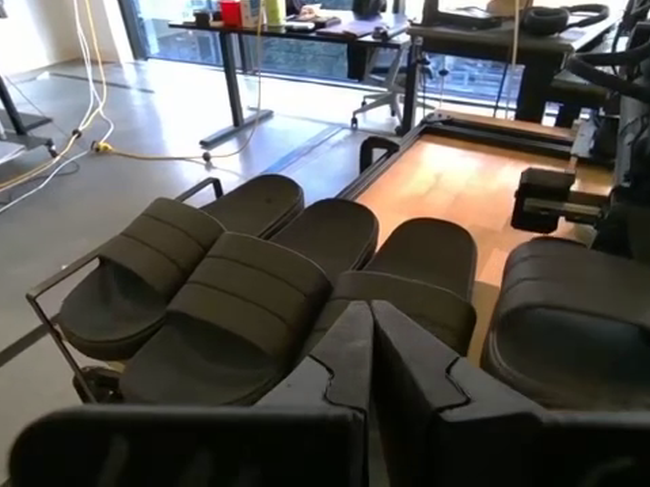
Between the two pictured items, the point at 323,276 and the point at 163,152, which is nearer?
the point at 323,276

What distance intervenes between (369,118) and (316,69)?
738 millimetres

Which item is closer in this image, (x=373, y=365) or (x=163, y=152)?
(x=373, y=365)

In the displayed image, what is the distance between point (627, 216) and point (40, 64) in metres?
5.404

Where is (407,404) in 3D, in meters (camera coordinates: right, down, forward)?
(0.013, 0.026, 0.070)

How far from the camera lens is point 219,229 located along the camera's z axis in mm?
329

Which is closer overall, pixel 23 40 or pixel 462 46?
pixel 462 46

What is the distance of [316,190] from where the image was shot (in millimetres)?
2479

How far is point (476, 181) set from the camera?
792 millimetres

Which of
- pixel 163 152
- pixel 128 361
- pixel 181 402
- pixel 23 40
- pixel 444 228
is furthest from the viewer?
pixel 23 40

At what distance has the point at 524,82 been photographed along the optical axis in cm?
113.2

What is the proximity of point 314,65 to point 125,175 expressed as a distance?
71.13 inches

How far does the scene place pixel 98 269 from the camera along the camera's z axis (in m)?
0.342

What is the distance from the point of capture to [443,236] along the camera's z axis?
0.346 meters

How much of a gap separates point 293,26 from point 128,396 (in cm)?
242.0

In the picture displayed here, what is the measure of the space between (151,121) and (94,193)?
1121 millimetres

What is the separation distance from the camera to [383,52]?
292.8 cm

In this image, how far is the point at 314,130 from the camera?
318.7cm

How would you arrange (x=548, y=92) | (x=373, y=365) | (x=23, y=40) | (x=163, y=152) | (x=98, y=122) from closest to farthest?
(x=373, y=365)
(x=548, y=92)
(x=163, y=152)
(x=98, y=122)
(x=23, y=40)

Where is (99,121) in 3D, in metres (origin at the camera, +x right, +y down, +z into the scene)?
(-1.784, -0.968, 3.480)

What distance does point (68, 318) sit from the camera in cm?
30.7

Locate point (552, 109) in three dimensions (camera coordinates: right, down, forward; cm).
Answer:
(61.6, -36.3, 117.4)

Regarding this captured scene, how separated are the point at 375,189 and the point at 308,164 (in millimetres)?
2037
